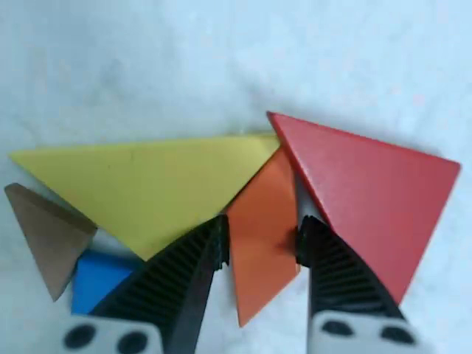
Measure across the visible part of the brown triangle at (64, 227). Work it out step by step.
Real span ≈ 2.3 cm
Opposite edges: (28, 244), (87, 218)
Span in pixels = sqrt((87 - 28)^2 + (244 - 218)^2) = 64 px
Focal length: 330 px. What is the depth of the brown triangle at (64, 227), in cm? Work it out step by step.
Depth = focal length * real span / span in pixels = 330 * 2.3 / 64 = 11.9 cm
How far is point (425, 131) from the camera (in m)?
0.119
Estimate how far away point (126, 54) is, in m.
0.115
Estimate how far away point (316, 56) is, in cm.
11.3
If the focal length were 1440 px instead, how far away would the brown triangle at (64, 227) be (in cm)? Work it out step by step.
Depth = focal length * real span / span in pixels = 1440 * 2.3 / 64 = 51.7 cm
